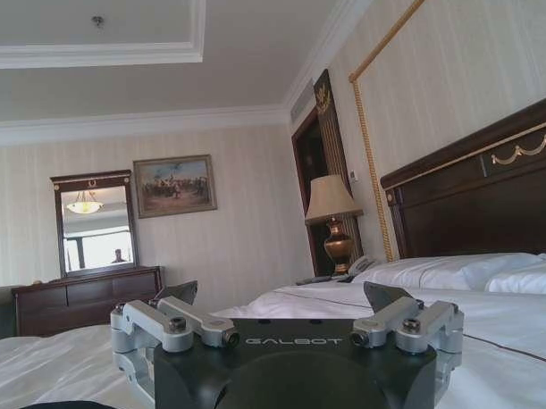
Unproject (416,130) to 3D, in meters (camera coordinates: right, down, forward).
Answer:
(0.781, -0.401, 1.914)

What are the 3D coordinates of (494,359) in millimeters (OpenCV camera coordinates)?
(250, 175, 395)

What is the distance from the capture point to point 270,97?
3.796 meters

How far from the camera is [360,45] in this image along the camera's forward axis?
2376mm

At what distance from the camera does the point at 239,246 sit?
364.6cm

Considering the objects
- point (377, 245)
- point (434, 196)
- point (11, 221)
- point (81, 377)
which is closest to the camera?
point (81, 377)

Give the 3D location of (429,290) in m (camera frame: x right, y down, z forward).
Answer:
(0.351, 0.194, 0.788)

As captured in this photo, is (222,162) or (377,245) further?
(222,162)

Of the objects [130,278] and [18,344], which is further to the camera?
[130,278]

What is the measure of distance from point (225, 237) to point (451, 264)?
8.517 feet

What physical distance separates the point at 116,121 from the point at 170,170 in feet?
2.434

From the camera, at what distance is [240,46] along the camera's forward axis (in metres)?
2.808

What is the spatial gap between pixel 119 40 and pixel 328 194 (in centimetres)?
196.6

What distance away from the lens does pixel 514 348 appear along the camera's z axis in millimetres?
413

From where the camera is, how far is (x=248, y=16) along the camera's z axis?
2485mm

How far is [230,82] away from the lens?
3329 millimetres

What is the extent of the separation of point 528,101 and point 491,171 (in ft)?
0.926

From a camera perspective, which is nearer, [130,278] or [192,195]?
[130,278]

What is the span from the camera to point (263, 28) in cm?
263.3

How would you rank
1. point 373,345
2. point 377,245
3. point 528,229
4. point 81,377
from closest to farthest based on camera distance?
point 373,345
point 81,377
point 528,229
point 377,245

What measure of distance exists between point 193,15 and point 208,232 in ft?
6.517

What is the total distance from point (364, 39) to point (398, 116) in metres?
0.650

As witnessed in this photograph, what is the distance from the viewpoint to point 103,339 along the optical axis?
119.2 cm
